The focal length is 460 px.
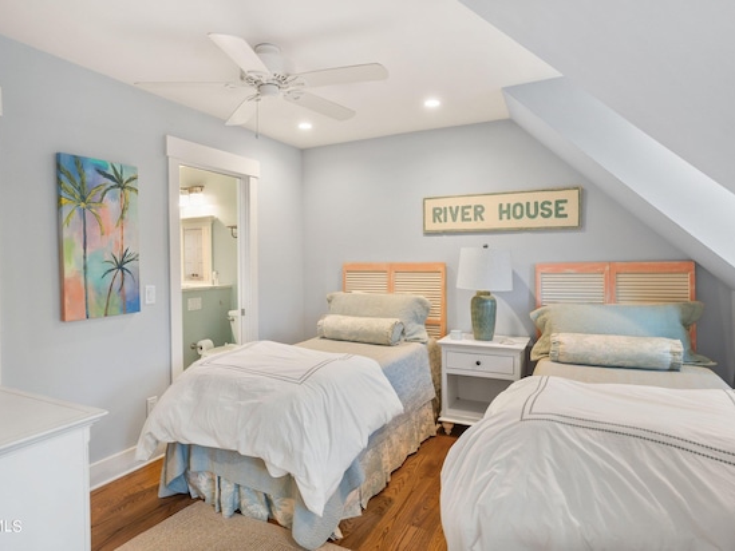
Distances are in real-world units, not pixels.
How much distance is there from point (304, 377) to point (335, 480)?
488mm

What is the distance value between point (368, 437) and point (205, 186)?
11.8 ft

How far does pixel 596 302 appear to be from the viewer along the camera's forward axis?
133 inches

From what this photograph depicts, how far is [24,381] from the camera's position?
2.30m

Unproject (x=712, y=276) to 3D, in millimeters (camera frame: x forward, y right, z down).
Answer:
(3120, 2284, 4)

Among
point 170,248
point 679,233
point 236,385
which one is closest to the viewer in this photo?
point 236,385

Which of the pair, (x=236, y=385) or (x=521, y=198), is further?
(x=521, y=198)

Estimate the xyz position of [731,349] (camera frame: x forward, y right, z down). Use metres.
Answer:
(3.07, 2.36, 0.48)

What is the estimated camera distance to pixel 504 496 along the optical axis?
126cm

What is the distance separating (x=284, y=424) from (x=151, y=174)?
1977 mm

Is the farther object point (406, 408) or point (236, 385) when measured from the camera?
point (406, 408)

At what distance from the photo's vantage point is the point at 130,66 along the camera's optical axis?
2.55 m

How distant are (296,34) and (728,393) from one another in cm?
238

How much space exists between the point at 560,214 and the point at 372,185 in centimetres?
162

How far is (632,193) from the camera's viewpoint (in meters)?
2.61

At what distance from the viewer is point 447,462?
1.58 m

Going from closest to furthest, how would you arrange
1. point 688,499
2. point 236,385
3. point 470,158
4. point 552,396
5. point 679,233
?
1. point 688,499
2. point 552,396
3. point 236,385
4. point 679,233
5. point 470,158

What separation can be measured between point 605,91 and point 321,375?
169 cm

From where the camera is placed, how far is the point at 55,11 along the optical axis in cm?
199

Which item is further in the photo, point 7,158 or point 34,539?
point 7,158

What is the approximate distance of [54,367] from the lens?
2.44 m

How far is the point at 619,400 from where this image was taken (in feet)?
5.46

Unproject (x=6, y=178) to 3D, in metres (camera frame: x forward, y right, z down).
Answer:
(2.22, -1.82, -0.49)
